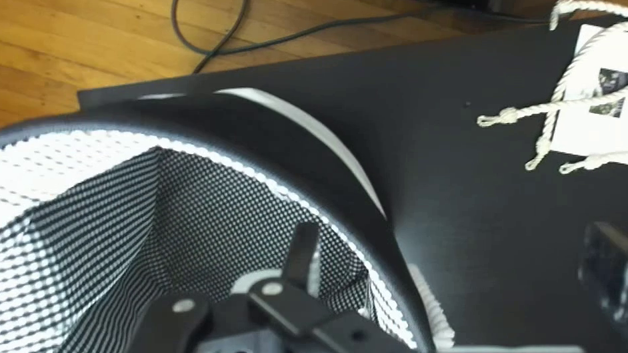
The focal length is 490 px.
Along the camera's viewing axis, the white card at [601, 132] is 68.4 cm out.
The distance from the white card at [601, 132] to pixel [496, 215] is 19.2 cm.
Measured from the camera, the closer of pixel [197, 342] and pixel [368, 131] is pixel [197, 342].
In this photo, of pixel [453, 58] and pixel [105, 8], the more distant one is pixel [105, 8].
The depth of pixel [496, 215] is 72.6 cm.
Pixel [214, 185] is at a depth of 75.5 cm.
